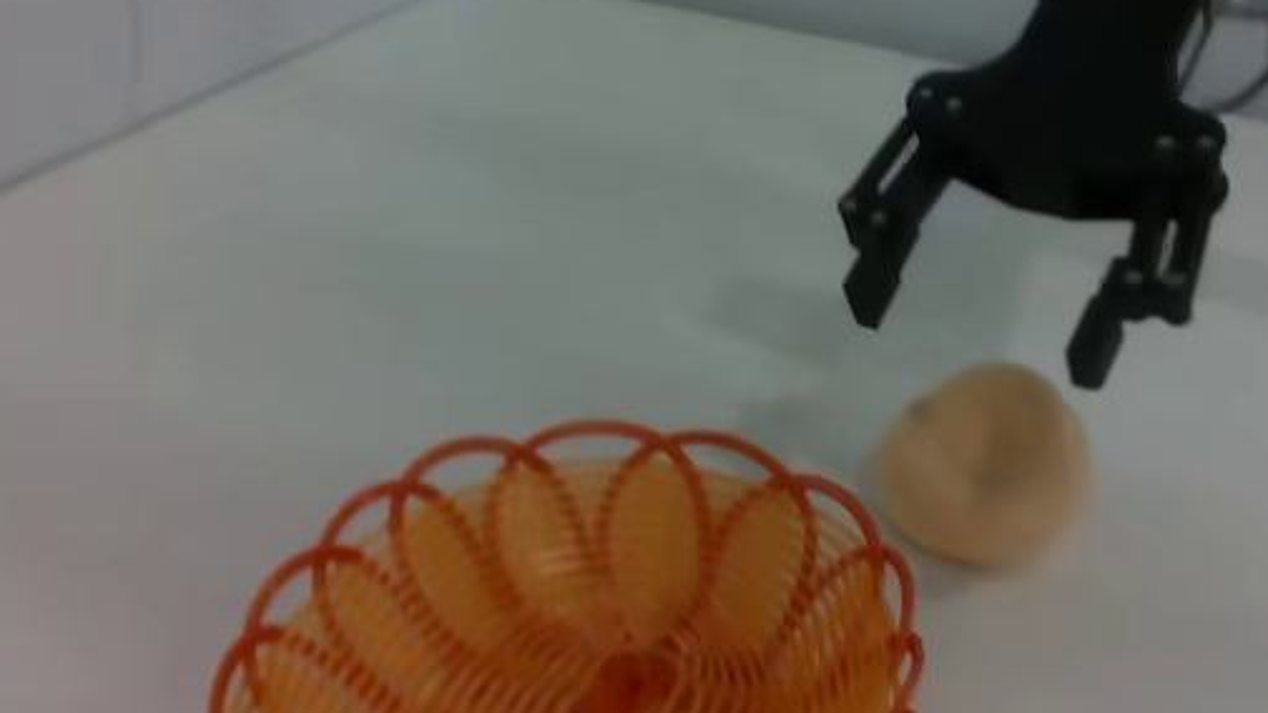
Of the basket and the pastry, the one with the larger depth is the pastry.
